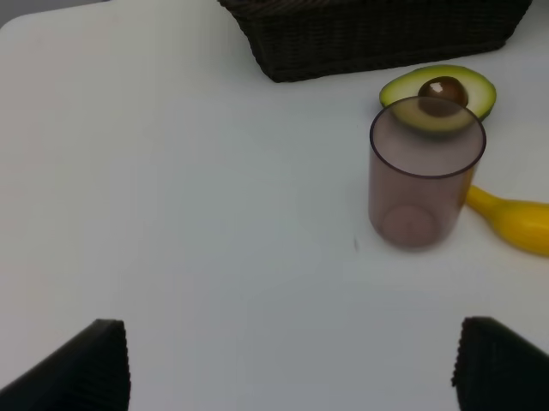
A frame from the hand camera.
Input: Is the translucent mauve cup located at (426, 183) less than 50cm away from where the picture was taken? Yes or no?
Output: Yes.
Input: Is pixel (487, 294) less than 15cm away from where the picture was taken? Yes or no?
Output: No.
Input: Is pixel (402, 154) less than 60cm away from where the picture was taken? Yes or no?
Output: Yes.
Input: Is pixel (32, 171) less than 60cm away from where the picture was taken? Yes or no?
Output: Yes.
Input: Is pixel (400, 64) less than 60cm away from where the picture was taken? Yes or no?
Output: Yes.
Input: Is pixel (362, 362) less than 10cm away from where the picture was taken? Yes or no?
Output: No.
